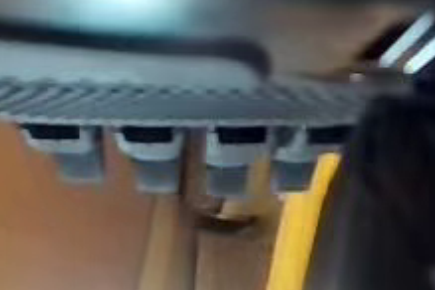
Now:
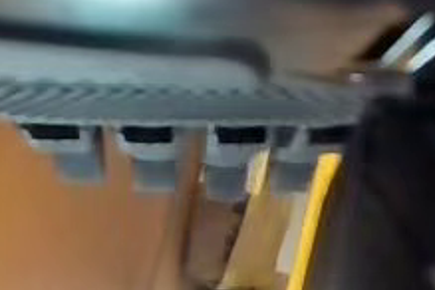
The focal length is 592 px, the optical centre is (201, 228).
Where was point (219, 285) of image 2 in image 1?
[219, 213]
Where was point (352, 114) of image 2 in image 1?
on the gripper
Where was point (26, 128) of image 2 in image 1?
on the gripper
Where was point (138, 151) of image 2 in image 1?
on the gripper
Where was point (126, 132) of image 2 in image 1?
on the gripper
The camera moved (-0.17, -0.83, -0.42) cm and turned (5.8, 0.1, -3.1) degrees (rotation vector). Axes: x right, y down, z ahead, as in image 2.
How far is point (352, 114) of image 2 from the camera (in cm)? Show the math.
Match in image 1: it moves with the camera, so can't triangulate
Depth by eye ≈ 7.9 cm
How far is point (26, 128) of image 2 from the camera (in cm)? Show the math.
Match in image 1: it moves with the camera, so can't triangulate
Depth by eye ≈ 11.2 cm
